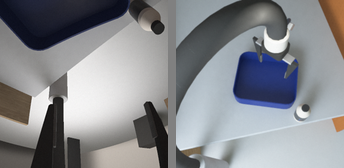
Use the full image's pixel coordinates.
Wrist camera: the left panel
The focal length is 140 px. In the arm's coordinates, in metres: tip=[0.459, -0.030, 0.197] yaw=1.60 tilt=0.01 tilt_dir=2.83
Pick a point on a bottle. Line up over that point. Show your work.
Bottle: at (146, 16)
Spot straight below the gripper: (79, 5)
Gap right in the image ≈ 0.138 m
Gap up in the image ≈ 0.025 m (measured in the arm's xy plane; from this camera angle, the point appears below the landing spot)
Image right, in the arm's axes = (cos(yaw), sin(yaw)) = (cos(1.60), sin(1.60)) = (-0.029, 1.000)
Image up, in the arm's axes = (-sin(yaw), cos(yaw)) = (-1.000, -0.029)
Move = gap right * image right + gap up * image up = 0.138 * (-0.029, 1.000) + 0.025 * (-1.000, -0.029) = (-0.029, 0.137) m
Goal = tip + move = (0.459, -0.030) + (-0.029, 0.137) = (0.430, 0.107) m
Distance to move = sqrt((-0.029)^2 + 0.137^2) = 0.140 m
Lined up to begin with (within 0.02 m)? 0.140 >= 0.02, so no
